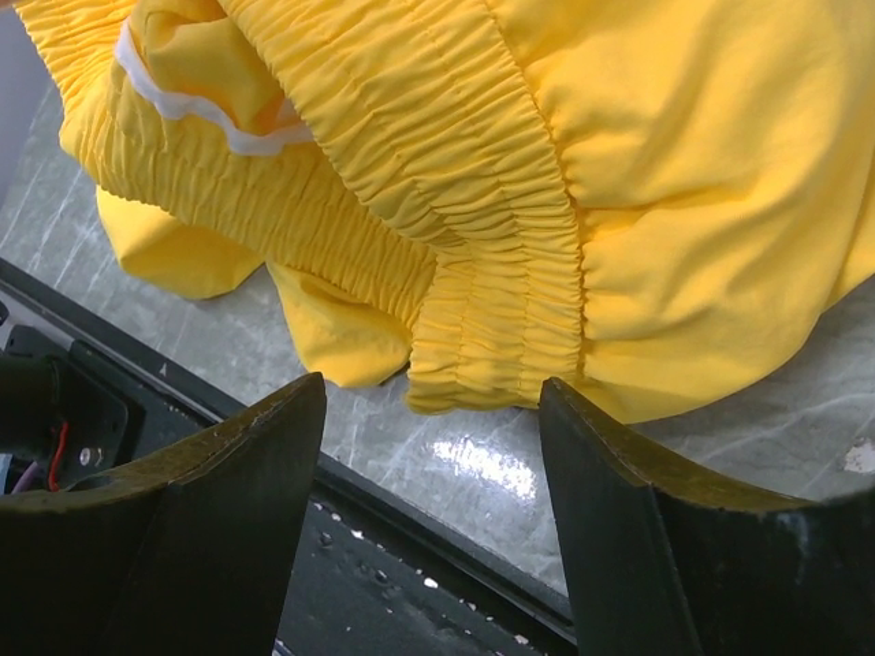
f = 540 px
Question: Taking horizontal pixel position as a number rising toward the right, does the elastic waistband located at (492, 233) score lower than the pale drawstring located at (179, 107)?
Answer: no

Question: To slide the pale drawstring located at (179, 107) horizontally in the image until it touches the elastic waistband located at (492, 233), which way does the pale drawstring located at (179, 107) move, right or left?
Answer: right

